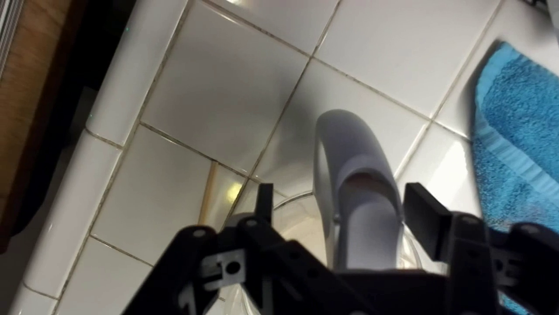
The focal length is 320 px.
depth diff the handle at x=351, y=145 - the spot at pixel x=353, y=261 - 0.024 m.
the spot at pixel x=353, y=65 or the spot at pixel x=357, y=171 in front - The spot at pixel x=357, y=171.
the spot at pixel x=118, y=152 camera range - 0.267 m.
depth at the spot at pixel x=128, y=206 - 0.275 m.
